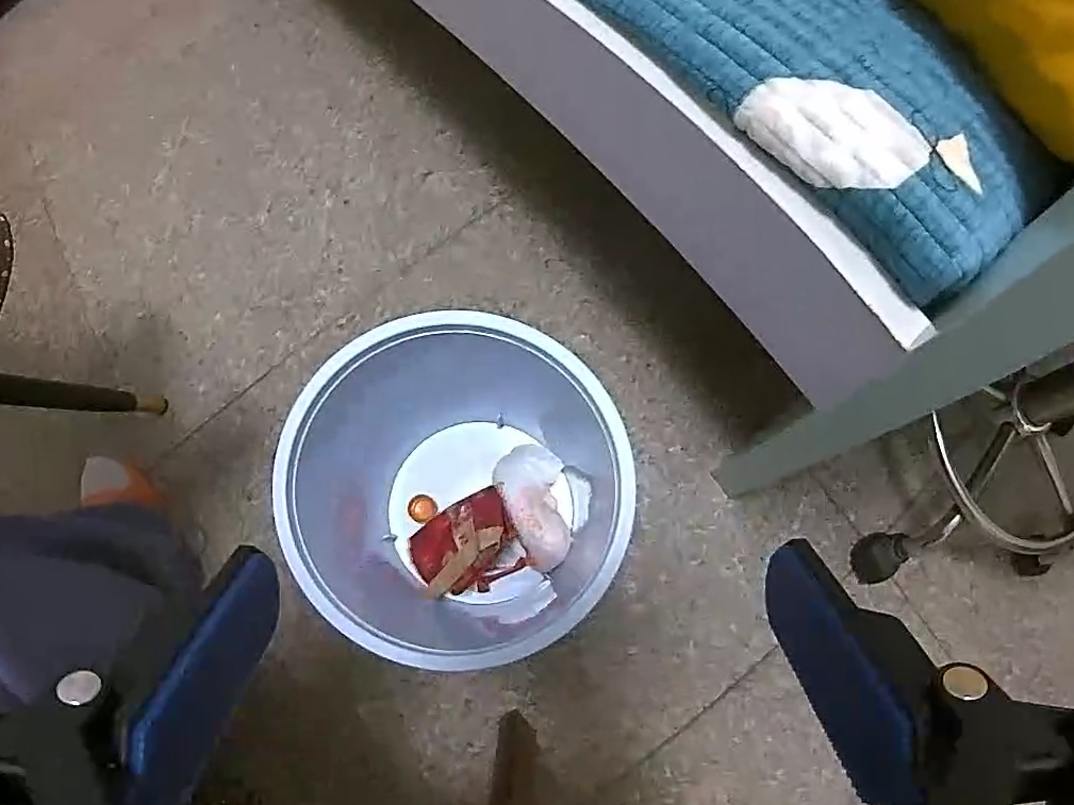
The width across the pale blue bin at (x=350, y=397) works out to 24.7 cm.
Depth-wise, of the pale blue bin at (x=350, y=397) and the red carton at (x=462, y=540), the nearer is the pale blue bin.
